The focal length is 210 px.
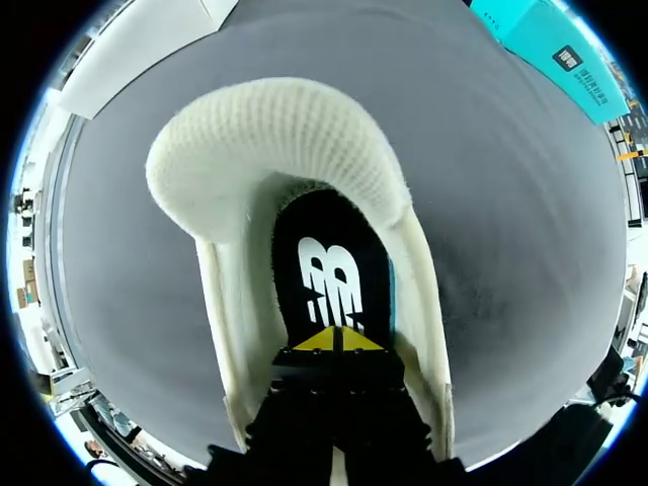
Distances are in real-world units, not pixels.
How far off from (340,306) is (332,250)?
0.031 m

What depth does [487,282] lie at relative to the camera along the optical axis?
141 millimetres

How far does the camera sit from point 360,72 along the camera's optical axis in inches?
5.18

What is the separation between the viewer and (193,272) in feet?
0.461

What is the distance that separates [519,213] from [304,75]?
0.726 ft

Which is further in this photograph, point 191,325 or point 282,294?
point 191,325

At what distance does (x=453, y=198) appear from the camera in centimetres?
13.7

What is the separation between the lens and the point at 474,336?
14.3cm

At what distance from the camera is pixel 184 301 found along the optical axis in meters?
0.142

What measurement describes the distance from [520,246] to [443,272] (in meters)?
0.089

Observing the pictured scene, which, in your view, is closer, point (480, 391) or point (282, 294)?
point (282, 294)

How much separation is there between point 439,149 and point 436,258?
8.3cm

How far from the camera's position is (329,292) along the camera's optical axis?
0.380 ft

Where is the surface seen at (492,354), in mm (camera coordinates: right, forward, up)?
(145, 144, -100)

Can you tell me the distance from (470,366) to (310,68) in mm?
297

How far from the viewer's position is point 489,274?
14.0 centimetres

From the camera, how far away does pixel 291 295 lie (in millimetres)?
117

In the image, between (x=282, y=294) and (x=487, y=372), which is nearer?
(x=282, y=294)

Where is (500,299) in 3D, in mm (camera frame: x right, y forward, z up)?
(139, 141, -43)

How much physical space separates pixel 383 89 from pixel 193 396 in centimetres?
34.7

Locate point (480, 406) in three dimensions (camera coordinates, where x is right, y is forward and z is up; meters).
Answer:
(0.158, 0.148, -0.176)
